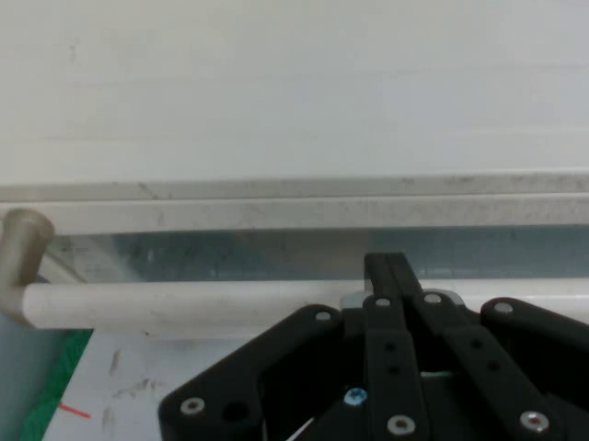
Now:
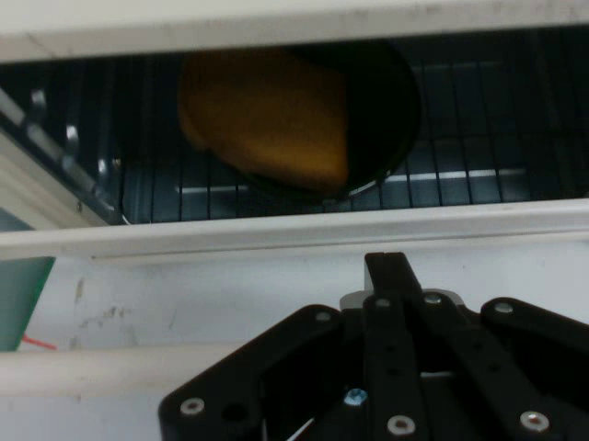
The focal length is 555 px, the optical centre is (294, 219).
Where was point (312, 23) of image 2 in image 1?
[367, 184]
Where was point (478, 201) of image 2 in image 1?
hidden
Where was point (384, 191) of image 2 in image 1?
hidden
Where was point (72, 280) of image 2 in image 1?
[108, 351]
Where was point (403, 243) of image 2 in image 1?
hidden
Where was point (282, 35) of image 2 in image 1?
[342, 190]
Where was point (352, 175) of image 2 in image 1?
hidden
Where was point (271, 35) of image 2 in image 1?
[333, 190]
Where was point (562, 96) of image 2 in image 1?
hidden
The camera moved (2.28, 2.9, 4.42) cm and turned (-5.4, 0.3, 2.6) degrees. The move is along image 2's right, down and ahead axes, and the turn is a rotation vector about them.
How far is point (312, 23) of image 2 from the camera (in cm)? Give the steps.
Same point in image 1: (367, 184)
Lens distortion: small
Without the rotation = (367, 184) rotated by (5.4, -0.3, -2.6) degrees = (362, 128)
Disparity in y = 128 − 23 = 105 px
Pixels from centre = 128 − 219 = -91 px
Depth = (focal length × move down − pixels from centre × move ahead) / disparity = (555 × 2.9 − (-91) × 4.42) / 105 = (1609.5 − (-402.22)) / 105 = 2011.72 / 105 = 19.2 cm
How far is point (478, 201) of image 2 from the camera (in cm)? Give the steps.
Same point in image 1: hidden, so can't triangulate
Depth ≈ 48.7 cm
